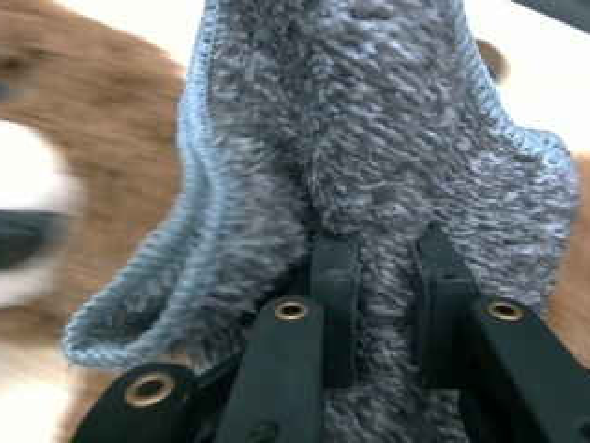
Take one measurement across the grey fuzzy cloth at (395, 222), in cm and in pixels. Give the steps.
True size ≈ 9.7 cm
Edge pixels: (180, 154), (553, 272)
Size in the image = √((553 − 180)² + (272 − 154)²) = 391 px
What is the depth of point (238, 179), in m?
0.091
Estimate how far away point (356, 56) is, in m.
0.082
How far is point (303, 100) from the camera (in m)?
0.088
